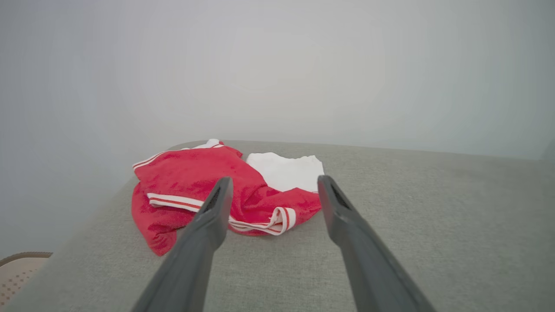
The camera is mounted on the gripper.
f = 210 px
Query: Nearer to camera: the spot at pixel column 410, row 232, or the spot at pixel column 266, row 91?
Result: the spot at pixel column 410, row 232
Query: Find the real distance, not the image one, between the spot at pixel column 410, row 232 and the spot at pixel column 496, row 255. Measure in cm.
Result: 8.9 centimeters
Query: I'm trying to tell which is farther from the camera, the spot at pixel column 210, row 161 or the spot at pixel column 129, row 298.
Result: the spot at pixel column 210, row 161
